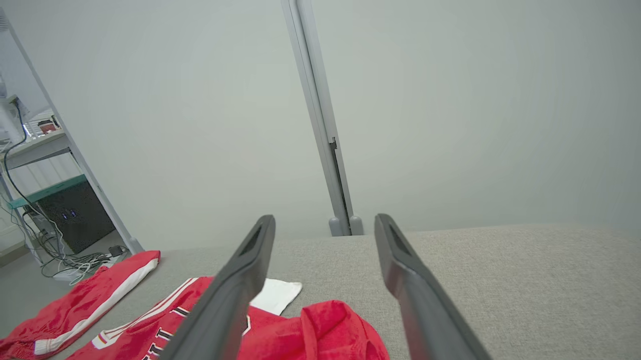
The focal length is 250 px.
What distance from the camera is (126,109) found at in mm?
812

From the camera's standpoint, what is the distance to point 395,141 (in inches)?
25.87

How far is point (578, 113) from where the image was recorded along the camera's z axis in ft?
1.75

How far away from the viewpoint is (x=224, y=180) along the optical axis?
84.2 centimetres

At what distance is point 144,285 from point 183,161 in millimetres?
506

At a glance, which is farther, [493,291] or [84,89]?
[84,89]

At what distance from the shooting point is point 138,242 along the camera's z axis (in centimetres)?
108.5

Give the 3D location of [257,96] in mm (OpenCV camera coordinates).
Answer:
(-179, -295, 697)

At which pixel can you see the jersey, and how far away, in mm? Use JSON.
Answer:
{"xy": [301, 330], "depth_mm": 260}

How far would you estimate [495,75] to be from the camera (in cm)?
54.6

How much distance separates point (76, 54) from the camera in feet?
2.52

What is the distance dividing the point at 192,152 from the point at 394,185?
0.66 meters

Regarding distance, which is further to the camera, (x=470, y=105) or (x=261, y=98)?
(x=261, y=98)

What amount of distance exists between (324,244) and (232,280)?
1.310 feet

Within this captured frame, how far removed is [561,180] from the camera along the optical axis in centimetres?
59.5

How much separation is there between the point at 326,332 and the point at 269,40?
68.1 cm

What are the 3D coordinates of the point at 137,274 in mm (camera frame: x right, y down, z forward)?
(-357, 147, 474)

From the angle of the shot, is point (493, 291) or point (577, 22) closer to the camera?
point (493, 291)
